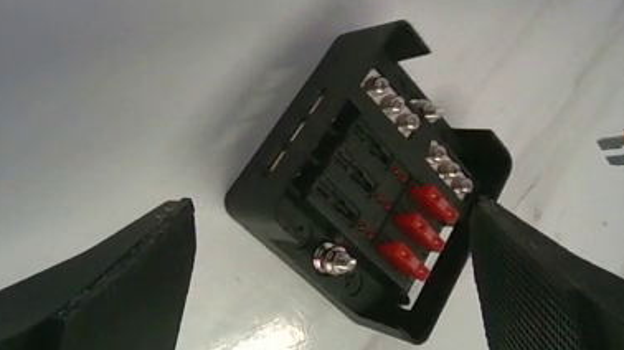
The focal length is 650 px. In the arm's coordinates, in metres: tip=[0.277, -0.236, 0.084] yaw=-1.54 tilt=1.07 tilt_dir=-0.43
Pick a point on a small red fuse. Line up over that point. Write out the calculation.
Small red fuse: at (428, 197)
Spot straight below the gripper: (168, 190)
Error right in the image ≈ 0.083 m
Error up in the image ≈ -0.004 m
Image right, in the arm's axes = (cos(yaw), sin(yaw)) = (cos(-1.54), sin(-1.54)) = (0.031, -1.000)
Image up, in the arm's axes = (-sin(yaw), cos(yaw)) = (1.000, 0.031)
Move = error right · image right + error up · image up = 0.083 · (0.031, -1.000) + (-0.004) · (1.000, 0.031) = (-0.001, -0.083) m
Goal = tip + move = (0.277, -0.236) + (-0.001, -0.083) = (0.276, -0.319) m
Distance to move = √((-0.001)² + (-0.083)²) = 0.083 m
Already lined up (within 0.02 m)? 0.083 ≥ 0.02, so no
